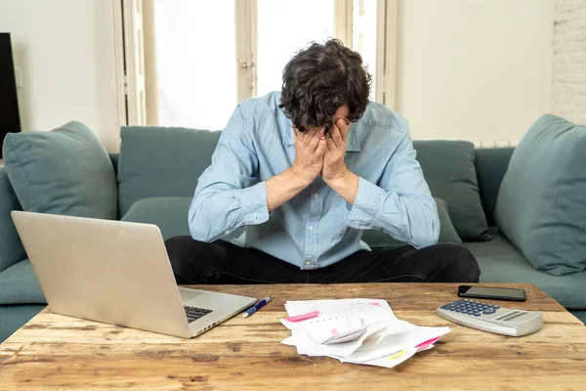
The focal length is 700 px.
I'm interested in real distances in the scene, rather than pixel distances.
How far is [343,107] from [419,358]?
721 mm

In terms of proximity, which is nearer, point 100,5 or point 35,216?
point 35,216

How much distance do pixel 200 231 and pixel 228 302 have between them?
1.40 feet

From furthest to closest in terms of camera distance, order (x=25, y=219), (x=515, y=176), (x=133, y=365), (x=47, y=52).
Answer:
(x=47, y=52) > (x=515, y=176) > (x=25, y=219) > (x=133, y=365)

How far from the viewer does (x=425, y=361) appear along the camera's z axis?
1.16 metres

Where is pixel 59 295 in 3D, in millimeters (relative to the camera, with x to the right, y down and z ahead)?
(-465, 199, 1399)

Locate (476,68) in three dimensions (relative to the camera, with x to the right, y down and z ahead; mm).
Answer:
(958, -661, 3678)

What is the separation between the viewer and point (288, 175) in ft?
5.88

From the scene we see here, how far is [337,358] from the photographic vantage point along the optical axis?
1.16 meters

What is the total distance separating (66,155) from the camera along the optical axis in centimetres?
262

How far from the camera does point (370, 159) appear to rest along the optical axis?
204 cm

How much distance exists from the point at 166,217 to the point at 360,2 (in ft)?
5.91

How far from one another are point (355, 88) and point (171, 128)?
1.37 metres

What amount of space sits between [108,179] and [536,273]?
165 centimetres

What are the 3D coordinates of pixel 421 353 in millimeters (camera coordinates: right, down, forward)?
(218, 268, 1194)

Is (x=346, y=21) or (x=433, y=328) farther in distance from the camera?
(x=346, y=21)

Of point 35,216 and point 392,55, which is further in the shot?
point 392,55

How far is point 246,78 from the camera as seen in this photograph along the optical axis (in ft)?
12.2

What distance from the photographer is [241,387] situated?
3.48ft

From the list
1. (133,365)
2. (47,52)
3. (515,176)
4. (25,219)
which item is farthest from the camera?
(47,52)

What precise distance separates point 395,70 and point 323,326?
259cm

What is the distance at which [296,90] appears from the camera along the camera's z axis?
1665 millimetres

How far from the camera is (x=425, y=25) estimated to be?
12.0 ft
